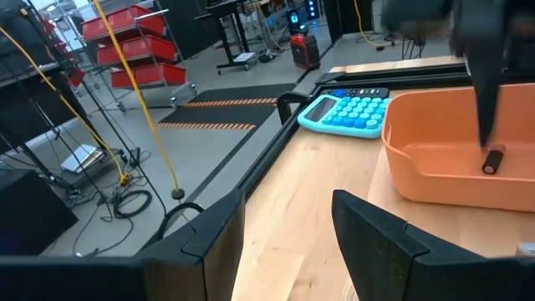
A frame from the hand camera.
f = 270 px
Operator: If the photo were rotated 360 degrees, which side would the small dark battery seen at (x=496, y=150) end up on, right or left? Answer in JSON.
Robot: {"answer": "right"}
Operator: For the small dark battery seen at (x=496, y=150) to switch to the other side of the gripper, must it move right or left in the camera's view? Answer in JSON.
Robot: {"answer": "left"}
